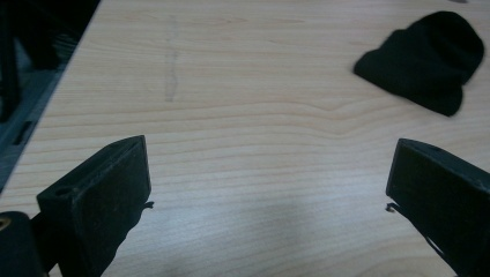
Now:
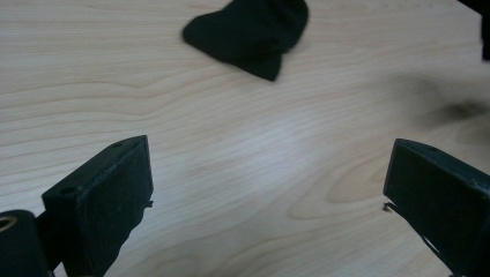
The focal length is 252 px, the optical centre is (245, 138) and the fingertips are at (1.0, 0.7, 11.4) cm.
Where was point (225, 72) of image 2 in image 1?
[400, 103]
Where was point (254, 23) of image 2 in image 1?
[420, 60]
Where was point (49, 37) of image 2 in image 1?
[250, 64]
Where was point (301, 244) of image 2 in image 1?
out of view
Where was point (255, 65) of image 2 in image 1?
[433, 100]
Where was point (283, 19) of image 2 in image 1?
[450, 58]
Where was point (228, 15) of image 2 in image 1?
[392, 52]
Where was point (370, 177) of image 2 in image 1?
out of view
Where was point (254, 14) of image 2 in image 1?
[417, 52]
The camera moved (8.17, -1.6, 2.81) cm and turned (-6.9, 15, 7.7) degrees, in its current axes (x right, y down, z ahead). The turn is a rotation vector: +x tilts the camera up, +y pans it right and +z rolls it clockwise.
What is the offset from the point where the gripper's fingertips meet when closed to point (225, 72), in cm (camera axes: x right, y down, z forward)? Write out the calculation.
Same point in image 1: (400, 103)
Lens distortion: small
Without the rotation = (400, 103) rotated by (6.9, -15, -7.7) degrees = (316, 62)
Parallax in x = 316 - 225 = 91 px
Pixels from centre = 316 - 245 = 71 px
Depth = (focal length × move right - pixels from centre × move ahead) / parallax = (252 × 8.17 - 71 × 2.81) / 91 = (2058.84 - 199.51) / 91 = 1859.33 / 91 = 20.4 cm
Right of the camera = (x - centre x) × depth / focal length = (225 - 245) × 20.4 / 252 = -1.6 cm
Down from the camera = (y - centre y) × depth / focal length = (72 - 138) × 20.4 / 252 = -5.3 cm
Offset = (right, down, depth) - fingertips = (-1.6, -5.3, 20.4) - (1.0, 0.7, 11.4) = (-2.6, -6.0, 9.0) cm
Is that point where the fingertips would close? no
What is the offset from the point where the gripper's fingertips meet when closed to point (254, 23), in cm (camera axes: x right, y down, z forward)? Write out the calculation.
Same point in image 1: (420, 60)
Lens distortion: small
Without the rotation = (420, 60) rotated by (6.9, -15, -7.7) degrees = (329, 21)
Parallax in x = 329 - 254 = 75 px
Pixels from centre = 329 - 245 = 84 px
Depth = (focal length × move right - pixels from centre × move ahead) / parallax = (252 × 8.17 - 84 × 2.81) / 75 = (2058.84 - 236.04) / 75 = 1822.8 / 75 = 24.3 cm
Right of the camera = (x - centre x) × depth / focal length = (254 - 245) × 24.3 / 252 = 0.9 cm
Down from the camera = (y - centre y) × depth / focal length = (23 - 138) × 24.3 / 252 = -11.1 cm
Offset = (right, down, depth) - fingertips = (0.9, -11.1, 24.3) - (1.0, 0.7, 11.4) = (-0.1, -11.8, 12.9) cm
Is that point where the fingertips would close? no
